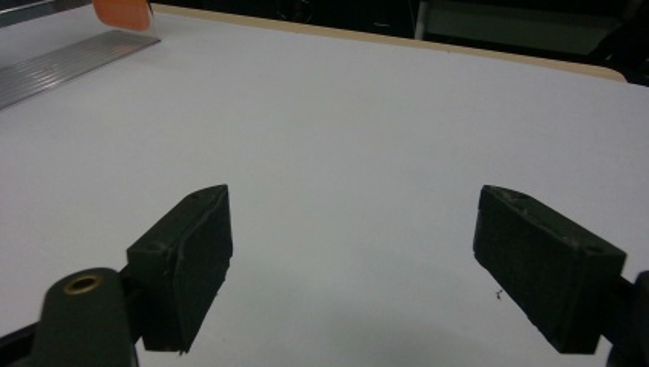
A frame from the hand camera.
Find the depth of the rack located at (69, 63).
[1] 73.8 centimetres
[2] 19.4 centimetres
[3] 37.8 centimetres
3
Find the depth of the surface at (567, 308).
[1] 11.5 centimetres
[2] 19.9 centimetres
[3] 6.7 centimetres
3
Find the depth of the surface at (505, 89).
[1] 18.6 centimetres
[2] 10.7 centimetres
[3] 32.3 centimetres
3
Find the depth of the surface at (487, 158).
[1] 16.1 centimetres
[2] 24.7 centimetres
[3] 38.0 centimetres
2
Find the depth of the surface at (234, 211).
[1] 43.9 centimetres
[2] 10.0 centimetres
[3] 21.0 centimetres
3
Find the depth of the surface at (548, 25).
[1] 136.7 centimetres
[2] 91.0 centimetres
1
